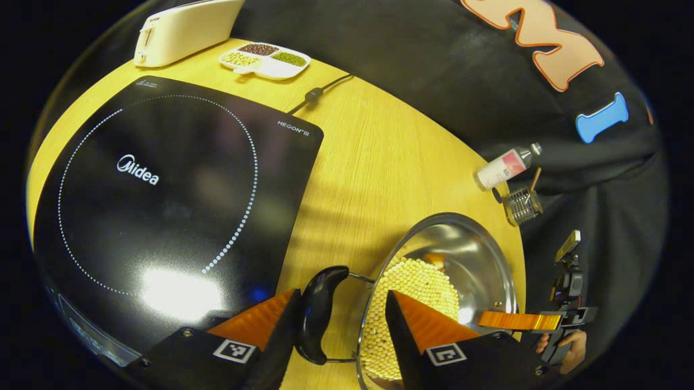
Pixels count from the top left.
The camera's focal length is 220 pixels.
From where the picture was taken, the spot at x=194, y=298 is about 3.6 inches away.
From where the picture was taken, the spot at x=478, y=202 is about 16.1 inches away.
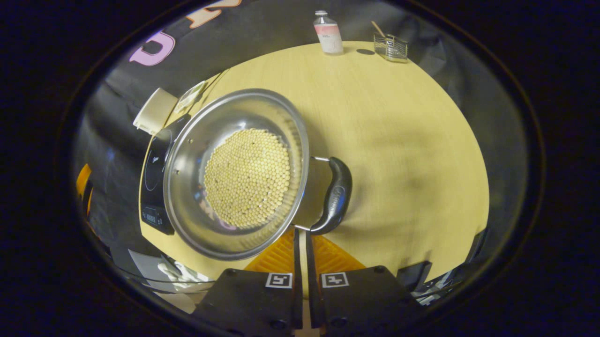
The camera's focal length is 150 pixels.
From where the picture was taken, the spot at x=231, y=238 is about 7.8 inches away.
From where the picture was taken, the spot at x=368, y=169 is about 7.6 inches away.
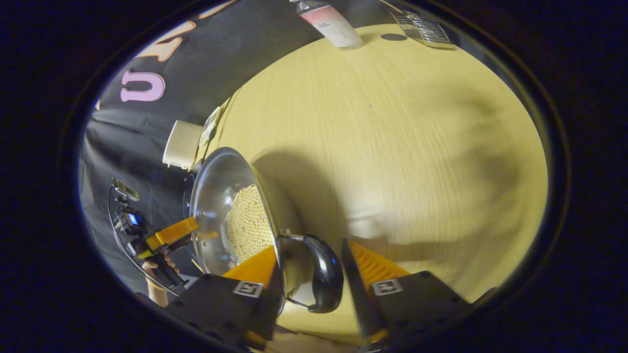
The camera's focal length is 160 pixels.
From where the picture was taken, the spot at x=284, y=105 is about 9.8 inches away.
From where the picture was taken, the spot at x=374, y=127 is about 6.1 inches away.
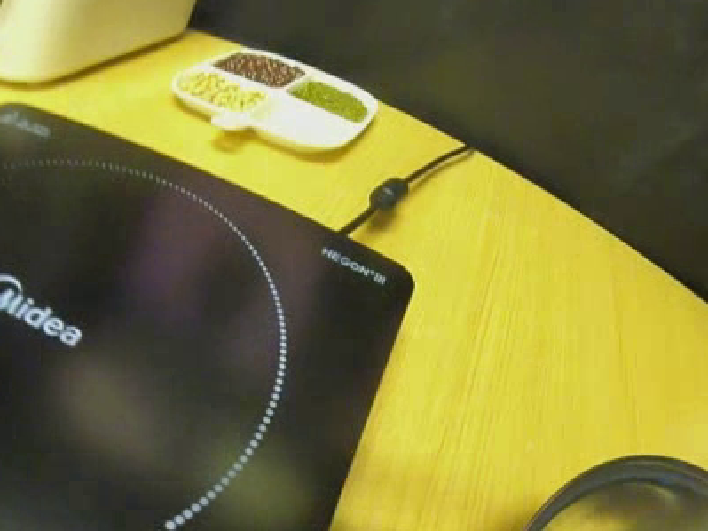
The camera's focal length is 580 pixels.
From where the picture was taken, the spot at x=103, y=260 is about 8.2 inches away.
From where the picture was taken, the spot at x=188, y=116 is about 16.0 inches away.
